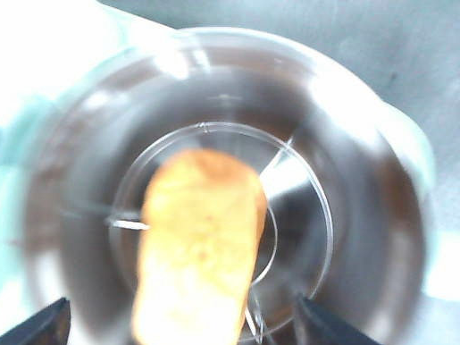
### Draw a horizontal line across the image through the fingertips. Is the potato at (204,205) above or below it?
above

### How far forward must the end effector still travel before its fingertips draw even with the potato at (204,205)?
1.9 in

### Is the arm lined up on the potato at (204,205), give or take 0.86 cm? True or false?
false

